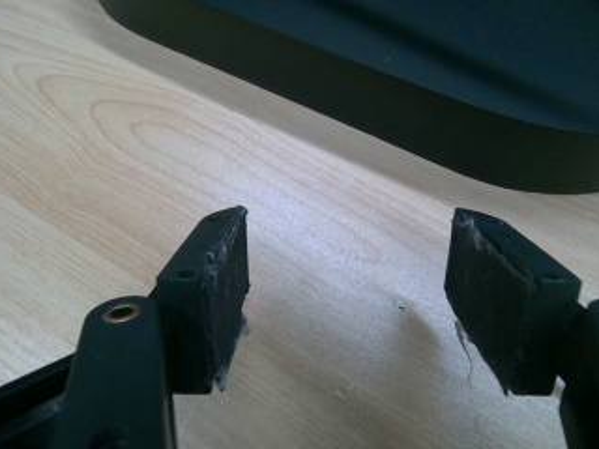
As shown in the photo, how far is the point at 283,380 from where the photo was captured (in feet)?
0.352

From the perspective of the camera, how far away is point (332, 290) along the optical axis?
0.120 meters

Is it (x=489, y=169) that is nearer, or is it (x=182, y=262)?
(x=182, y=262)

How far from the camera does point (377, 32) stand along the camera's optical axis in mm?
179

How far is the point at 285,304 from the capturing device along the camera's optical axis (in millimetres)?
118

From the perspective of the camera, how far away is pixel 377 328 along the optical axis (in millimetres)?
114

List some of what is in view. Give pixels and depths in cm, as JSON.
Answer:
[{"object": "tray", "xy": [407, 85], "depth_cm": 12.6}]

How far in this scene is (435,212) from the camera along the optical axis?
13.4cm

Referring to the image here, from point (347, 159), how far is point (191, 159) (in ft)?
0.183

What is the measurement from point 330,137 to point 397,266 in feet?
0.185

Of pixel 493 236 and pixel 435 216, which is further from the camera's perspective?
pixel 435 216

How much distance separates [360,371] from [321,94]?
0.320 feet

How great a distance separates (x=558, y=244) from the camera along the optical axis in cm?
12.7

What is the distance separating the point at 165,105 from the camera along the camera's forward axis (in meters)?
0.161

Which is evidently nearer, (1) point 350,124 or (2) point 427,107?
(2) point 427,107

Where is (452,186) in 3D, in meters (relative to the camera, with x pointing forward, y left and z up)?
(0.139, -0.053, 0.013)

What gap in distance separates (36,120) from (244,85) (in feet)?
0.265

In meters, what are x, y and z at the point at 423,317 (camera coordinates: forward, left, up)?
(0.115, -0.036, -0.027)
